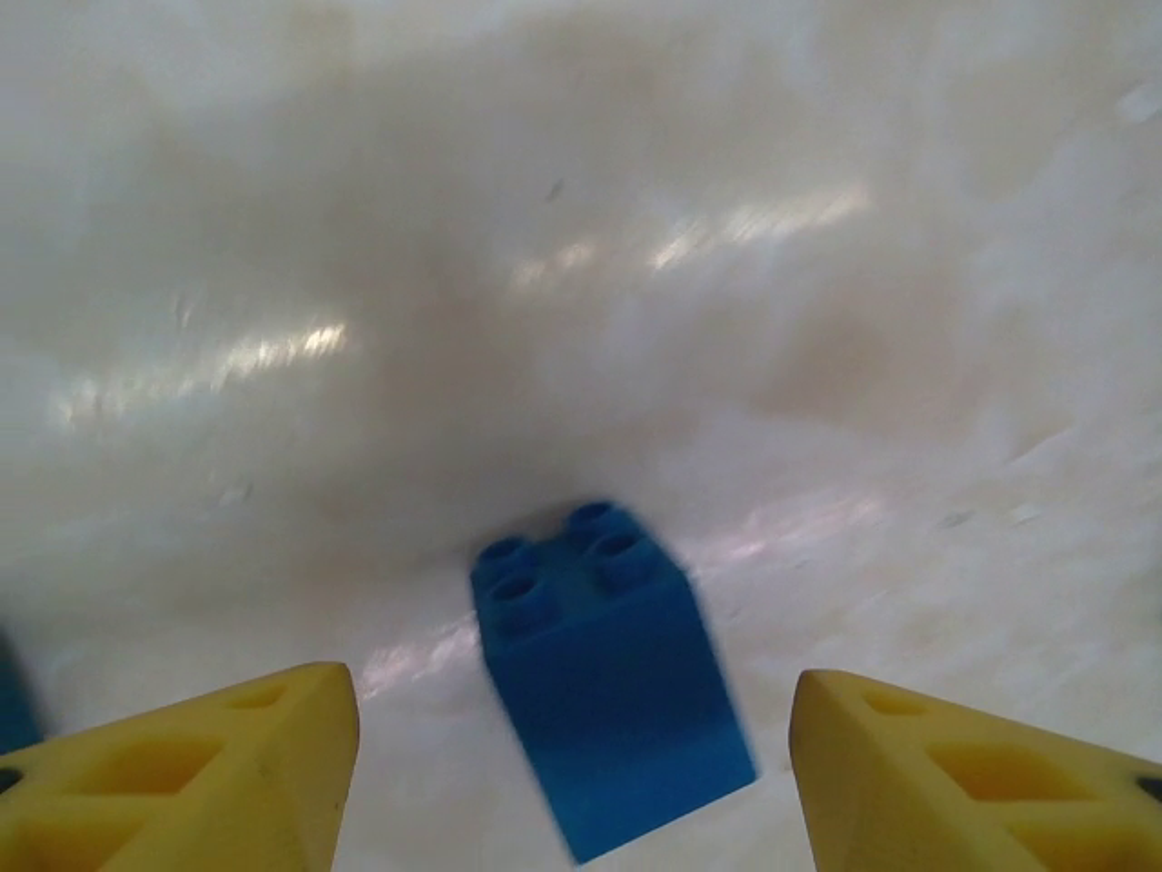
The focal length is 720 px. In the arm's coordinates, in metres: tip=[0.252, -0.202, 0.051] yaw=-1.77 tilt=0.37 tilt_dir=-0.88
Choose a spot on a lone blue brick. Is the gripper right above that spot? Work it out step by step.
Lone blue brick: pixel (610, 674)
Spot straight below the gripper: (570, 693)
Offset right in the image ≈ 0.006 m
Offset up in the image ≈ 0.001 m
Image right, in the arm's axes = (cos(yaw), sin(yaw)) = (cos(-1.77), sin(-1.77)) = (-0.198, -0.980)
Image up, in the arm's axes = (-sin(yaw), cos(yaw)) = (0.980, -0.198)
Move = offset right × image right + offset up × image up = 0.006 × (-0.198, -0.980) + 0.001 × (0.980, -0.198) = (0.000, -0.006) m
New position = tip + move = (0.252, -0.202) + (0.000, -0.006) = (0.252, -0.208) m
Distance to move = √(0.000² + (-0.006)²) = 0.006 m
Lined up (within 0.02 m)? 0.006 < 0.02, so yes
